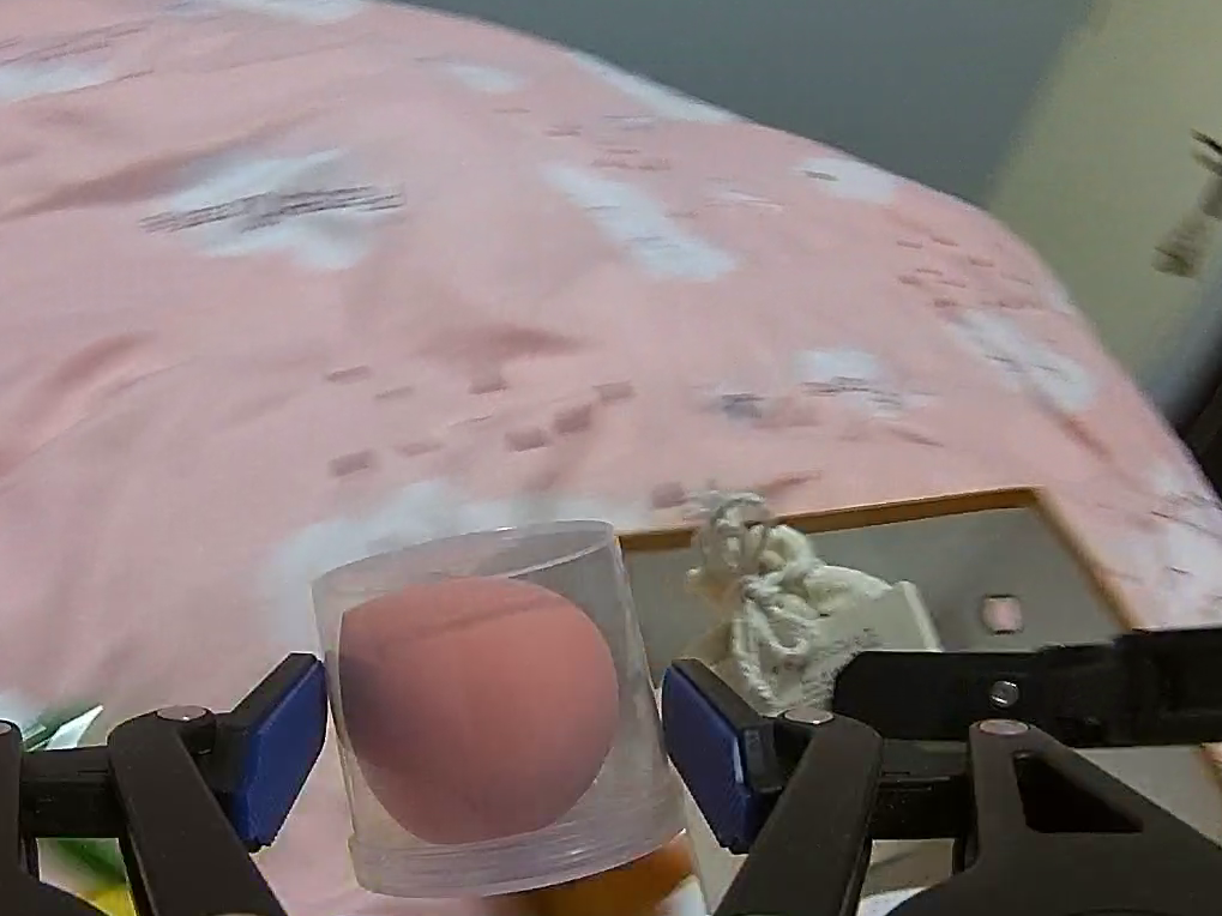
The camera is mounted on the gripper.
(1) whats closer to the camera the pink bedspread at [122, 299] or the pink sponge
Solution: The pink sponge
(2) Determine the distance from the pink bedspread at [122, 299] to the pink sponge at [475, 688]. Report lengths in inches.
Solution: 17.5 in
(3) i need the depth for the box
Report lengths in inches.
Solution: 17.6 in
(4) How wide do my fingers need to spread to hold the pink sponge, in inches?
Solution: 1.7 in
